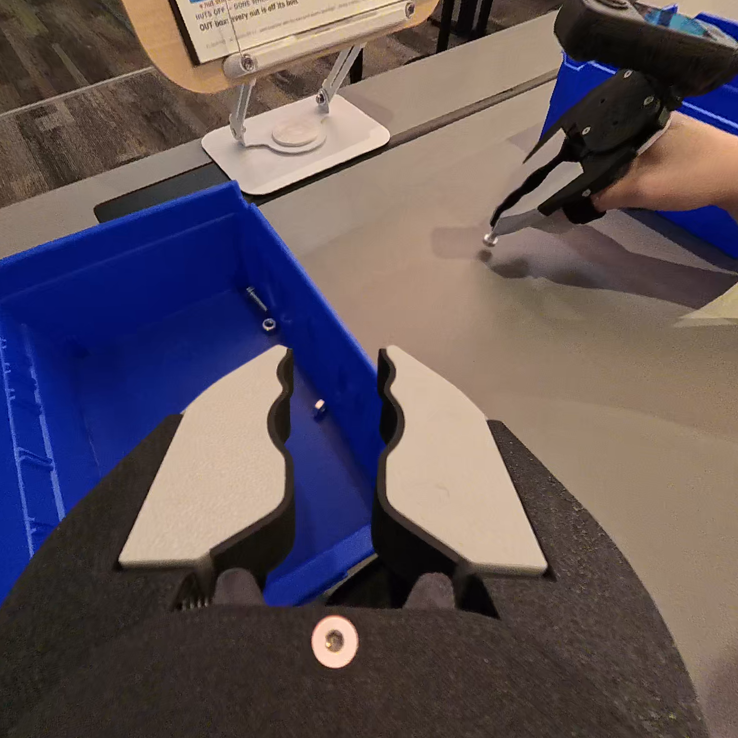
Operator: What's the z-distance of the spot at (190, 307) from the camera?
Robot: 36.6 centimeters.
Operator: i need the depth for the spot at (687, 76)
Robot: 27.8 centimeters.
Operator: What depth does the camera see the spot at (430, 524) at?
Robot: 7.0 centimeters.
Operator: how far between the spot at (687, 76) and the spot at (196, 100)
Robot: 236.4 centimeters.
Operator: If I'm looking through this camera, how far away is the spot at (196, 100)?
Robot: 195.9 centimeters.
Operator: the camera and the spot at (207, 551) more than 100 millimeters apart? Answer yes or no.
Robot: No.
